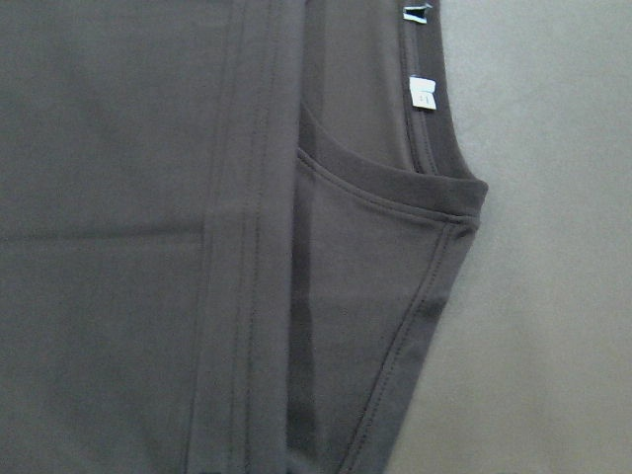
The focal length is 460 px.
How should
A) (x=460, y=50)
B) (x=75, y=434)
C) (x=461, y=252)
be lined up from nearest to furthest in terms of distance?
(x=75, y=434) → (x=461, y=252) → (x=460, y=50)

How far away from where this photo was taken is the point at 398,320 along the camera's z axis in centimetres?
19.4

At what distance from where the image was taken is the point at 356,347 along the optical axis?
0.19 m

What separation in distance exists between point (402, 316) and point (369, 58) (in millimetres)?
140

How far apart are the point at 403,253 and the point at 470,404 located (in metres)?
0.07

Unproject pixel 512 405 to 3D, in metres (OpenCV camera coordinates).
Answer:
(0.079, 0.069, 0.185)

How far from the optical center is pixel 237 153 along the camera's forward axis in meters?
0.22

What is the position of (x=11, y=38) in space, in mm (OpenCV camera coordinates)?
(-166, -108, 247)

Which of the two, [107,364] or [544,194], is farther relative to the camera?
[544,194]

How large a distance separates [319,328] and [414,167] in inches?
3.56

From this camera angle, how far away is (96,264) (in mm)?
201

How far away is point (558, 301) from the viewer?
20.1cm

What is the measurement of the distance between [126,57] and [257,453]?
207mm

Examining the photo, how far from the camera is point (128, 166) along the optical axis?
0.22 metres

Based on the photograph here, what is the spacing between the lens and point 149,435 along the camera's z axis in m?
0.18

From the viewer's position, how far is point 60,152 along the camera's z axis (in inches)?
8.71

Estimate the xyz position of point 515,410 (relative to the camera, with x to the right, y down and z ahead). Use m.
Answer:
(0.080, 0.071, 0.184)

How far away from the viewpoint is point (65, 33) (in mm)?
249

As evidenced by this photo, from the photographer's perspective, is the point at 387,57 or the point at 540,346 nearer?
the point at 540,346

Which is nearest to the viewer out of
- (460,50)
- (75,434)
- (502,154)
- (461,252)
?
(75,434)

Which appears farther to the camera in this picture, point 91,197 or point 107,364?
point 91,197

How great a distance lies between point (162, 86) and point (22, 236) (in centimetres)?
9.9

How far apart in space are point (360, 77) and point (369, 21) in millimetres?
40
